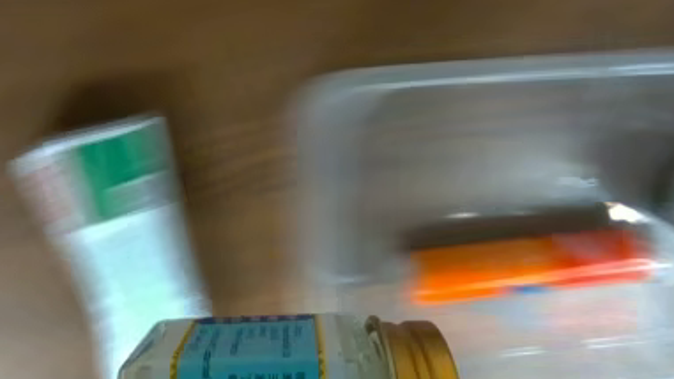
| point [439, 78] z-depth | 11.3in |
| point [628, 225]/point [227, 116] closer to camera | point [227, 116] |
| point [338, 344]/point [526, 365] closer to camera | point [338, 344] |
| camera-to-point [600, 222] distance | 13.0in |
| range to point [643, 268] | 12.4in |
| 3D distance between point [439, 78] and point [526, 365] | 7.2in |
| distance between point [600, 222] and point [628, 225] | 0.7in |
